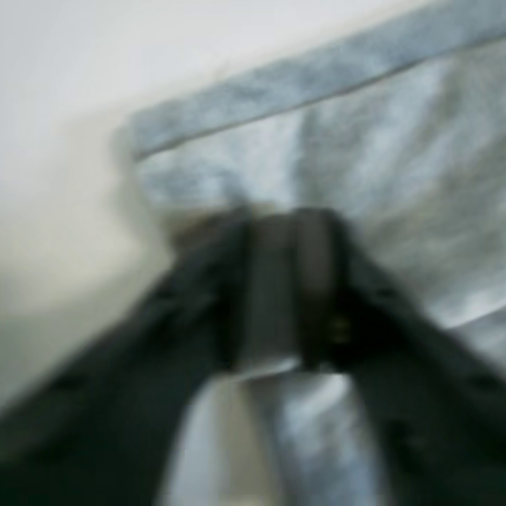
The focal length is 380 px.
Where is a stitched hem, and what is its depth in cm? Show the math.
Position in the image: (353, 63)
Edges: (368, 29), (383, 76)
Span in pixels = sqrt((383 - 368)^2 + (76 - 29)^2) = 49 px
True span ≈ 1.5 cm
Depth = focal length * true span / span in pixels = 380 * 1.5 / 49 = 11.6 cm
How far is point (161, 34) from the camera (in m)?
0.13
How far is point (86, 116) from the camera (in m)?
0.13
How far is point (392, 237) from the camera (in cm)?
11.8
